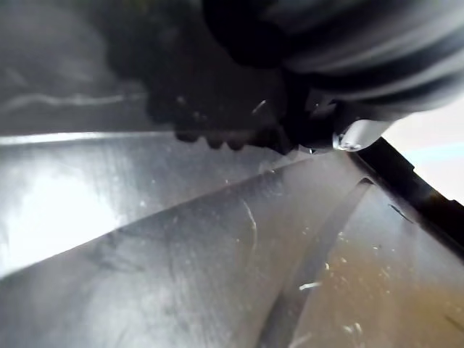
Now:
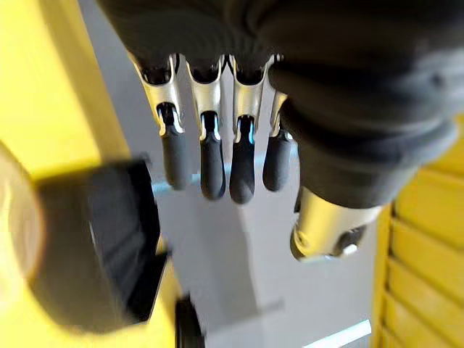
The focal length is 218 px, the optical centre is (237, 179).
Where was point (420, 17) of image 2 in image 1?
moved
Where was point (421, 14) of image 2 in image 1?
moved
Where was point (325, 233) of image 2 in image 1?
moved
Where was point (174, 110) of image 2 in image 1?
moved
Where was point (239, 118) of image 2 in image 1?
moved
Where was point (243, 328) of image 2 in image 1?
out of view
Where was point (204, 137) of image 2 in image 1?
moved
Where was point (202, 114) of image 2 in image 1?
moved
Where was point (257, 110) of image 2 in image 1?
moved
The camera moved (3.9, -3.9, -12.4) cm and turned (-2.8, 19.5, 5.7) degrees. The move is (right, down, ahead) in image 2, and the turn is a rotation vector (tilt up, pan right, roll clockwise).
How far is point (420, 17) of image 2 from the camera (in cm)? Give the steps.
In image 1: it moved, so can't triangulate
Depth ≈ 4.1 cm
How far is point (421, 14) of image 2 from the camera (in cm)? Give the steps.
In image 1: it moved, so can't triangulate
Depth ≈ 4.1 cm
